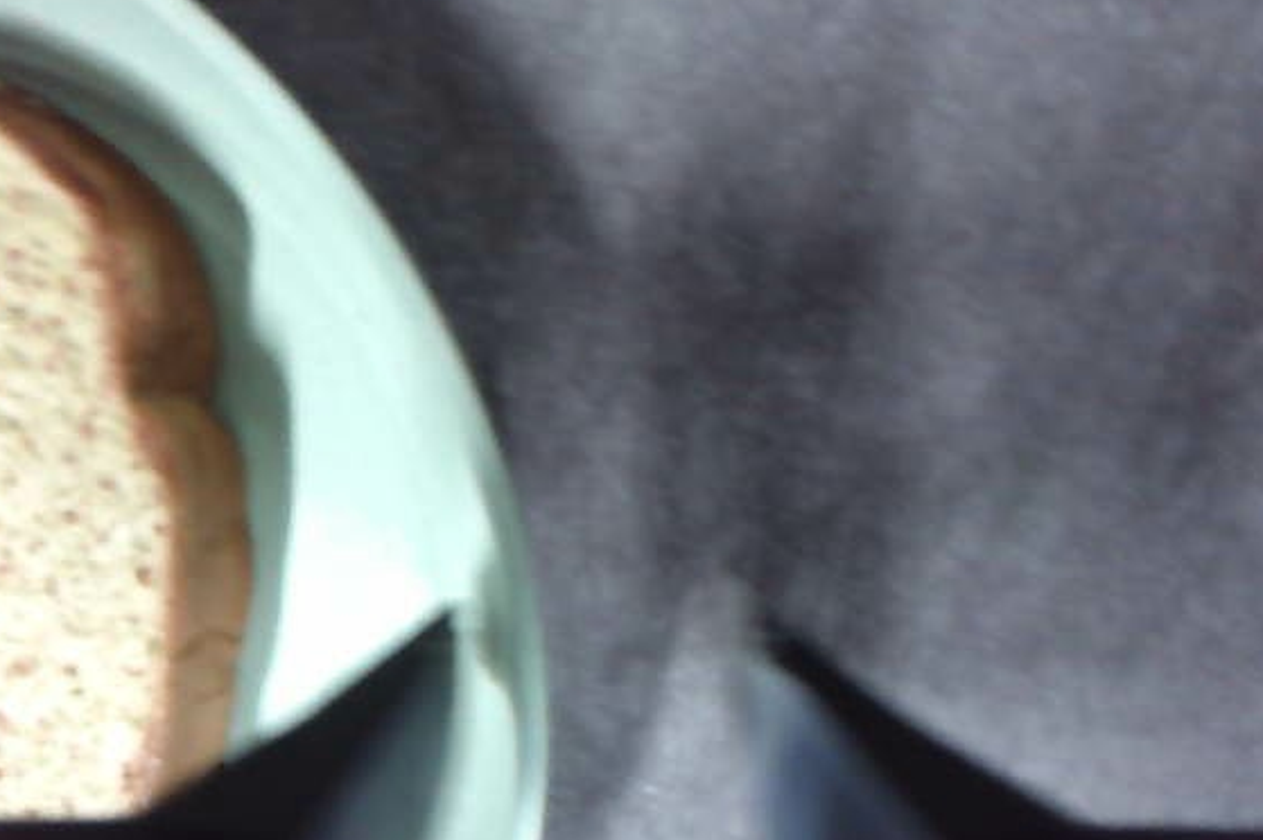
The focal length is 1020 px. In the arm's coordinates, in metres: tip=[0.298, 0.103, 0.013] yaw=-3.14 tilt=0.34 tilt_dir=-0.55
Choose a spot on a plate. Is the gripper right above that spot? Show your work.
Plate: pixel (382, 511)
Where the gripper would land: (602, 626)
Offset right in the picture ≈ -0.033 m
Offset up in the picture ≈ 0.012 m
Picture right, in the arm's axes = (cos(yaw), sin(yaw)) = (cos(-3.14), sin(-3.14)) = (-1.000, -0.002)
Picture up, in the arm's axes = (-sin(yaw), cos(yaw)) = (0.002, -1.000)
Move = offset right * picture right + offset up * picture up = -0.033 * (-1.000, -0.002) + 0.012 * (0.002, -1.000) = (0.033, -0.012) m
Target = tip + move = (0.298, 0.103) + (0.033, -0.012) = (0.331, 0.091) m
Length of the move = sqrt(0.033^2 + (-0.012)^2) = 0.035 m
Lined up (within 0.02 m)? 0.035 >= 0.02, so no
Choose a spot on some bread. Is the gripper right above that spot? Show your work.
Bread: pixel (59, 529)
Where the gripper would land: (602, 626)
Offset right in the picture ≈ -0.070 m
Offset up in the picture ≈ 0.011 m
Picture right, in the arm's axes = (cos(yaw), sin(yaw)) = (cos(-3.14), sin(-3.14)) = (-1.000, -0.002)
Picture up, in the arm's axes = (-sin(yaw), cos(yaw)) = (0.002, -1.000)
Move = offset right * picture right + offset up * picture up = -0.070 * (-1.000, -0.002) + 0.011 * (0.002, -1.000) = (0.070, -0.011) m
Target = tip + move = (0.298, 0.103) + (0.070, -0.011) = (0.368, 0.092) m
Length of the move = sqrt(0.070^2 + (-0.011)^2) = 0.071 m
Lined up (within 0.02 m)? 0.071 >= 0.02, so no
